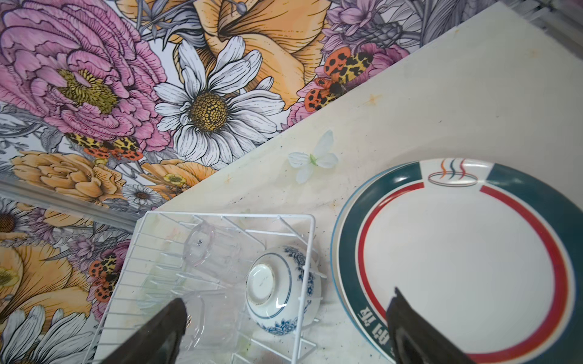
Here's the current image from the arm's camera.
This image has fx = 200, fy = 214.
which closer to hand, the teal-and-red-rimmed white plate at (456,230) or the bowl at (276,273):
The bowl
